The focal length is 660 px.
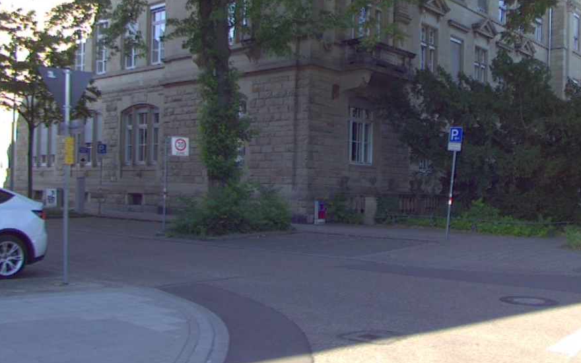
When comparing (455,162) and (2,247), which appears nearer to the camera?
(2,247)

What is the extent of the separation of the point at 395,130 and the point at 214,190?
12.0 meters

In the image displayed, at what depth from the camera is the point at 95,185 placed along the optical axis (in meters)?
35.3

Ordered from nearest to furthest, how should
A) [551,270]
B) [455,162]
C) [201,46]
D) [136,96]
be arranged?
[551,270]
[201,46]
[455,162]
[136,96]

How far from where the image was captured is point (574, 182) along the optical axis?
23.4 m

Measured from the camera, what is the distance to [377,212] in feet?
81.7

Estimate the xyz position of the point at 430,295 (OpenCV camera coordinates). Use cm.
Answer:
(199, 155, 924)

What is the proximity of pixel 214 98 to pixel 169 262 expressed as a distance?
27.2 ft

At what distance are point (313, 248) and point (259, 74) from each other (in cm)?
1175

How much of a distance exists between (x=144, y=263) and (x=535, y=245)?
33.9ft

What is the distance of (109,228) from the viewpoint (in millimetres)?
23132

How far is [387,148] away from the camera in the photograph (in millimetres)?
28803

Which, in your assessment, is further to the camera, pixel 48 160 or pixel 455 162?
pixel 48 160

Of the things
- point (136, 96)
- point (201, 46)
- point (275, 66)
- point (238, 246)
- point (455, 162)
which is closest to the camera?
point (238, 246)

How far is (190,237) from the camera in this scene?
1925cm

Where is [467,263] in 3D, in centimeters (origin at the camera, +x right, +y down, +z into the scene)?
(378, 168, 1387)

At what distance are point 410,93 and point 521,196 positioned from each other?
922 centimetres

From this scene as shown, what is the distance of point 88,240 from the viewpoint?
57.5 feet

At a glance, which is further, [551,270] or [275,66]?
[275,66]

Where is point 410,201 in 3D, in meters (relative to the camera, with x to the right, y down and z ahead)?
(5.05, 0.82, 27.25)

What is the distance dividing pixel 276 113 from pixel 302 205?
3.74m

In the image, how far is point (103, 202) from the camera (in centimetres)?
3470

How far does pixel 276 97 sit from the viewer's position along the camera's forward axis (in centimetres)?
2592
